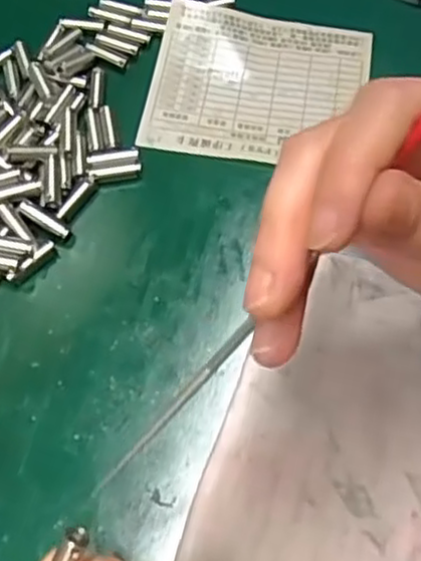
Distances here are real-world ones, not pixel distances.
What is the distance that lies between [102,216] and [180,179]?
0.133ft

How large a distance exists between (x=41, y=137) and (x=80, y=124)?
2.0cm

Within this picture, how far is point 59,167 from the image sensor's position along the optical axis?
335mm

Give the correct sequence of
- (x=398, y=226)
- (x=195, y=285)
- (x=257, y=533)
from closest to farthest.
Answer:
1. (x=398, y=226)
2. (x=257, y=533)
3. (x=195, y=285)

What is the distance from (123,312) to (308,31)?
0.176m

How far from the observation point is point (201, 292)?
1.055 feet

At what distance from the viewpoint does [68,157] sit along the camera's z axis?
0.337 m

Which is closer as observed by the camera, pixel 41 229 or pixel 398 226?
pixel 398 226

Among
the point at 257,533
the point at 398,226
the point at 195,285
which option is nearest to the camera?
the point at 398,226

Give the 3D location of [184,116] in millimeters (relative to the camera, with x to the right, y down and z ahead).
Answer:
(-13, -82, 352)

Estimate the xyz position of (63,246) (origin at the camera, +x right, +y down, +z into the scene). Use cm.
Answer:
(-6.7, -1.7, 33.2)

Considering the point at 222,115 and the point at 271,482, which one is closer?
the point at 271,482

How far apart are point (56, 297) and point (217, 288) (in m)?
0.071

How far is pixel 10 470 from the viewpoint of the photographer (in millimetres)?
297

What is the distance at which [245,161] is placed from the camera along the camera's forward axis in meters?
0.341

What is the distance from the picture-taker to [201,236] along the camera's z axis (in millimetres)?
331

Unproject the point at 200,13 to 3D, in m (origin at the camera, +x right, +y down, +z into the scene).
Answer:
(-0.005, -0.142, 0.365)

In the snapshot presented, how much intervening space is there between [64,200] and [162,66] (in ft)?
0.292

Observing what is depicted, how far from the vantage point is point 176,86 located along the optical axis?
35.7cm

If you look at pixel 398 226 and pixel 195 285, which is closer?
pixel 398 226

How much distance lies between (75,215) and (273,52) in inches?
5.29

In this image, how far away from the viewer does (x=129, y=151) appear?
1.114ft

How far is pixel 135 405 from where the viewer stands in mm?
304
